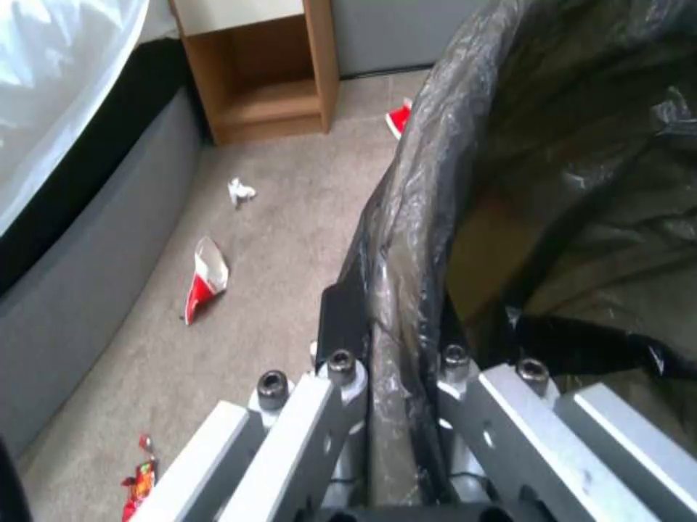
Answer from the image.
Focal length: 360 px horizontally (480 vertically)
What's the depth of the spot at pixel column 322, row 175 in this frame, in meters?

The camera is 1.006 m from the spot at pixel column 322, row 175.

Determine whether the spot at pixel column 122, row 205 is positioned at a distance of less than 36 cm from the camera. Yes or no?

No.

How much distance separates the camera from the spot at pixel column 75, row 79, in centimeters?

That's 65.6 cm.

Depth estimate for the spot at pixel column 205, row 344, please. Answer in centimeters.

It's roughly 72.1 cm from the lens.

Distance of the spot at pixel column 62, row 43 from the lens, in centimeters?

Close to 61.9 cm.

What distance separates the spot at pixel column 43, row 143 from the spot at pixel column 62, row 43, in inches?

~5.4 in

